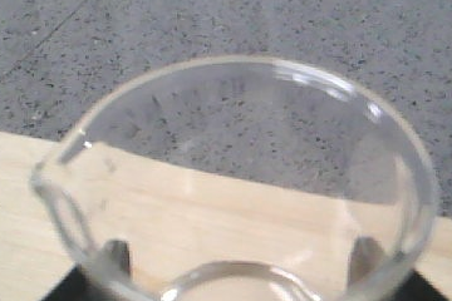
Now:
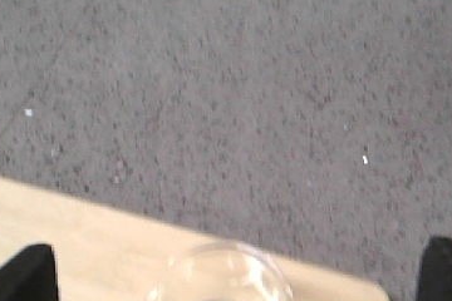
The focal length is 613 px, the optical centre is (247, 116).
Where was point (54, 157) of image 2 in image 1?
[36, 121]
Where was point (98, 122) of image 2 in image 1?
[92, 88]
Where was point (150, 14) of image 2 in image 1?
[157, 1]
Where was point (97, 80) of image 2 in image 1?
[94, 54]
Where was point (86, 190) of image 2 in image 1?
hidden
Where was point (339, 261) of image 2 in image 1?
hidden
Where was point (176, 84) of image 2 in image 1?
[185, 55]
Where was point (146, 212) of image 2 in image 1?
hidden
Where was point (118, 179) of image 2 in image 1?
hidden
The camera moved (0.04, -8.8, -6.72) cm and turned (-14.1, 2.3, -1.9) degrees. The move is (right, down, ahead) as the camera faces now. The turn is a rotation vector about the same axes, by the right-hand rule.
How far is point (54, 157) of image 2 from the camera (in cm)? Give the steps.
Same point in image 1: (36, 121)
Lens distortion: small
Without the rotation = (36, 121) rotated by (14.1, -2.3, 1.9) degrees = (4, -42)
Parallax in y = -42 - 157 = -199 px
Pixels from centre = -42 - 116 = -158 px
Depth = (focal length * move down - pixels from centre * move ahead) / parallax = (613 * (-8.8) - (-158) * (-6.72)) / (-199) = (-5394.4 - 1061.76) / (-199) = -6456.16 / (-199) = 32.4 cm
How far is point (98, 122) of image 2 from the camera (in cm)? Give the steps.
Same point in image 1: (92, 88)
Lens distortion: small
Without the rotation = (92, 88) rotated by (14.1, -2.3, 1.9) degrees = (62, -75)
Parallax in y = -75 - 122 = -197 px
Pixels from centre = -75 - 116 = -191 px
Depth = (focal length * move down - pixels from centre * move ahead) / parallax = (613 * (-8.8) - (-191) * (-6.72)) / (-197) = (-5394.4 - 1283.52) / (-197) = -6677.92 / (-197) = 33.9 cm
